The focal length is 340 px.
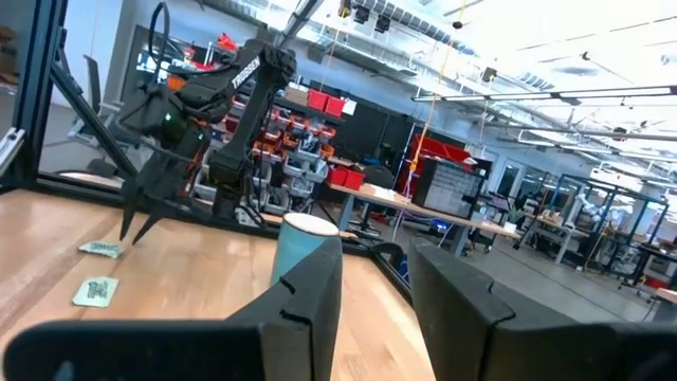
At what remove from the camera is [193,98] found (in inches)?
20.99

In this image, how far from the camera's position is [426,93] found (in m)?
5.198

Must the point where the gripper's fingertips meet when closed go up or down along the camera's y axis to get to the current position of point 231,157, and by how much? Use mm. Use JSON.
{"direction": "up", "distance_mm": 90}

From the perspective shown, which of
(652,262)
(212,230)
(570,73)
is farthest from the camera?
(652,262)

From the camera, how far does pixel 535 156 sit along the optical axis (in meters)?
5.382

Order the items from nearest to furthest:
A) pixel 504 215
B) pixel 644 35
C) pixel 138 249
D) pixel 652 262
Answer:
pixel 138 249 → pixel 504 215 → pixel 644 35 → pixel 652 262

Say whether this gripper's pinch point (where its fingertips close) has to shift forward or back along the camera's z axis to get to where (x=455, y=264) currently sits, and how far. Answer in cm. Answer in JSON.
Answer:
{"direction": "back", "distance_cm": 2.6}

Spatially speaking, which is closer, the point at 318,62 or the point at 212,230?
the point at 212,230

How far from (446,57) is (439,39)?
26.4 centimetres

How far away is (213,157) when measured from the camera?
69.9 cm

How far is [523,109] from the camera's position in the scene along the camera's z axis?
5181 millimetres

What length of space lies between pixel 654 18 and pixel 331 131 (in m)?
3.530

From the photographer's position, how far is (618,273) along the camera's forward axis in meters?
5.029

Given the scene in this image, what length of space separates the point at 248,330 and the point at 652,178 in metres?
6.727

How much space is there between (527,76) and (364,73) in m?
2.272

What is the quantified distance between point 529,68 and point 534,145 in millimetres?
1281

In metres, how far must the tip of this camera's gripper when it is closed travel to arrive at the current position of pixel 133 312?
0.393

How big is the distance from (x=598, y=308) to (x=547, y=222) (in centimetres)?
161.0

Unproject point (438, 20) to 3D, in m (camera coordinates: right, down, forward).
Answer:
(1.236, -2.151, 4.259)

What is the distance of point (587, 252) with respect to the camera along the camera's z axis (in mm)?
5216

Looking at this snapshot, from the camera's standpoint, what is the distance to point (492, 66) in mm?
4808

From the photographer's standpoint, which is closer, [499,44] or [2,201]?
[2,201]

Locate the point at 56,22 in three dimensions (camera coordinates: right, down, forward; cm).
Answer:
(-47.7, -28.5, 57.0)

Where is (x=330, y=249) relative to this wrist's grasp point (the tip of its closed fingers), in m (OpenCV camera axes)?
(-0.013, -0.003, -0.014)

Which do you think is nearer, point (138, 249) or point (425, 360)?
point (425, 360)

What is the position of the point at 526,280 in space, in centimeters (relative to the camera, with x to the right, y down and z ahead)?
(229.6, 109.1, 418.3)

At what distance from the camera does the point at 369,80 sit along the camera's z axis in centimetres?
504.2
